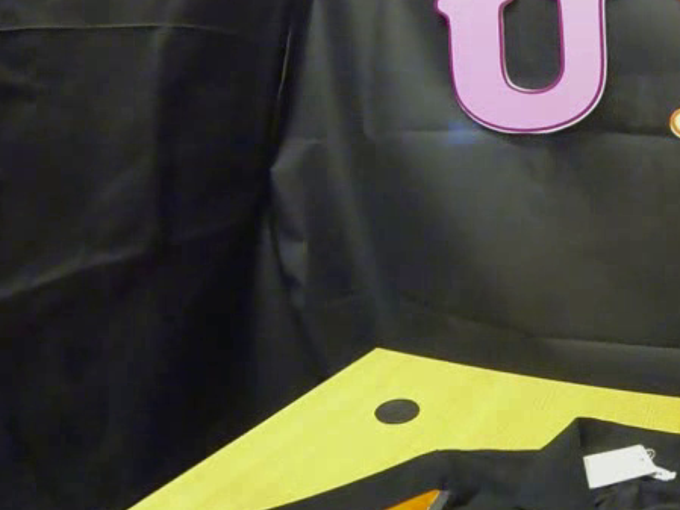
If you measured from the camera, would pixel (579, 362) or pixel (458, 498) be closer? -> pixel (458, 498)
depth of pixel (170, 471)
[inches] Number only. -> 33.0
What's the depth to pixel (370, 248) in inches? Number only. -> 36.6
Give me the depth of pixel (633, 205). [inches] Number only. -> 23.7
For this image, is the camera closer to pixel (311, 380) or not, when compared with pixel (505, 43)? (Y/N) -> N
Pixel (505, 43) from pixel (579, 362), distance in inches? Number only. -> 23.3
